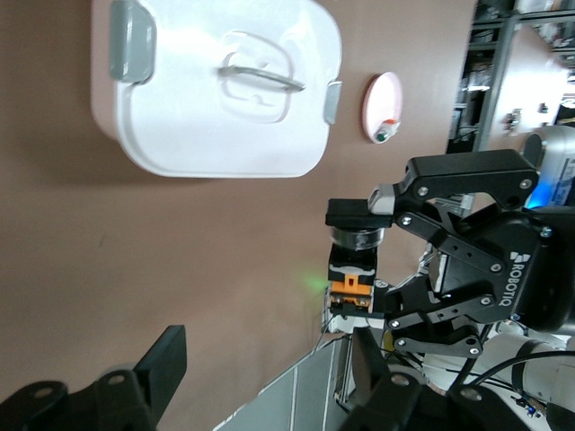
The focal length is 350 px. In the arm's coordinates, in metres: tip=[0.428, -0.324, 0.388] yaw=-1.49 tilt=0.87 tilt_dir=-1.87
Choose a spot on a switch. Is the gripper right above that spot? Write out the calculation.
Switch: at (352, 278)
Going straight down, the gripper lands at: (36, 195)
Offset right in the picture ≈ 0.066 m
Offset up in the picture ≈ 0.011 m, after correcting for the viewing angle (in raw pixels, the point is below the landing spot)
Picture right, in the arm's axes = (cos(yaw), sin(yaw)) = (cos(-1.49), sin(-1.49)) = (0.081, -0.997)
Picture up, in the arm's axes = (-sin(yaw), cos(yaw)) = (0.997, 0.081)
Move = offset right × picture right + offset up × picture up = 0.066 × (0.081, -0.997) + 0.011 × (0.997, 0.081) = (0.016, -0.065) m
Goal = tip + move = (0.428, -0.324) + (0.016, -0.065) = (0.444, -0.389) m
Length of the move = √(0.016² + (-0.065)²) = 0.067 m
Lined up (within 0.02 m)? 0.067 ≥ 0.02, so no
